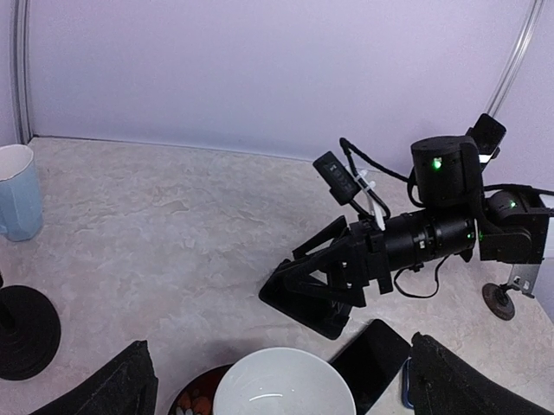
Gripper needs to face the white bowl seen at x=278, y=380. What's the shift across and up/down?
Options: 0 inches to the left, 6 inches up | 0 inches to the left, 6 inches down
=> 0 inches to the left, 6 inches down
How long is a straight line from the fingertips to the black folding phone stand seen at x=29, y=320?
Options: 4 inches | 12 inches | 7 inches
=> 12 inches
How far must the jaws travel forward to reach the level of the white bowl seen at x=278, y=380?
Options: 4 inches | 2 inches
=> 4 inches
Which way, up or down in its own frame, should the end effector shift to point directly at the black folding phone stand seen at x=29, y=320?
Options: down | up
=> down
